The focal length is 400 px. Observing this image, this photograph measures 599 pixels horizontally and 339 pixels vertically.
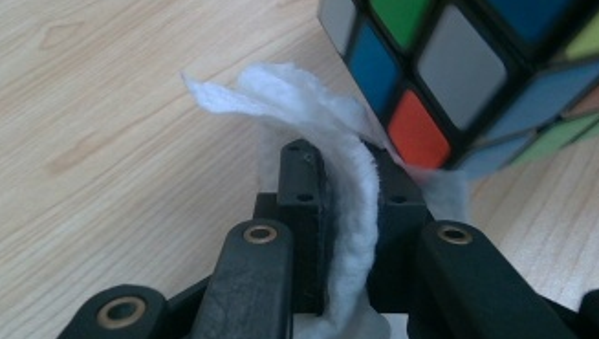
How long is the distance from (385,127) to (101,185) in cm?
10.0

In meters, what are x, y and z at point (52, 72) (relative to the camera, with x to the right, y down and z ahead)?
(-0.100, -0.039, 0.159)

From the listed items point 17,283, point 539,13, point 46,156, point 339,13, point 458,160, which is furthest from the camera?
point 46,156

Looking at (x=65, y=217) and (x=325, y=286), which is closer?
(x=325, y=286)

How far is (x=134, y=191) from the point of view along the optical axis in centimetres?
13.5

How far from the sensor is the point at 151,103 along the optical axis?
0.153 m

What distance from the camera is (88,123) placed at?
0.148 meters

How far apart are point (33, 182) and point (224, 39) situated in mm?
92

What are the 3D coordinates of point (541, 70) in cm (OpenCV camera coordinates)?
(3.1, -1.3, 5.1)

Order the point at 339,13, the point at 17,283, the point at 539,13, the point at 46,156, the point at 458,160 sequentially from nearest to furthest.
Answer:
the point at 539,13 < the point at 458,160 < the point at 339,13 < the point at 17,283 < the point at 46,156

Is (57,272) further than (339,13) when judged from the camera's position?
Yes

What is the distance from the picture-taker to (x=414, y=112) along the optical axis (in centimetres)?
7.7

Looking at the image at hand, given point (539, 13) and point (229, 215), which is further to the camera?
point (229, 215)

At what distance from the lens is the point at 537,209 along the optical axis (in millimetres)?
138

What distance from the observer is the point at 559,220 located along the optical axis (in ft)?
0.448

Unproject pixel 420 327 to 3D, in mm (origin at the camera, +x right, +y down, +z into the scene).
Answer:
(22, 29, 73)

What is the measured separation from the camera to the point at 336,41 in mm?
101

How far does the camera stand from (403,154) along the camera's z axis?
8.5 cm

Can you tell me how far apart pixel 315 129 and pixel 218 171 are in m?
0.059

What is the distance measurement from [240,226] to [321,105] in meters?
0.036

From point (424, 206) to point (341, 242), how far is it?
18mm

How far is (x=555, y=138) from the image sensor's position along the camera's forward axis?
83 millimetres

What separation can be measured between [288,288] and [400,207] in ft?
0.092
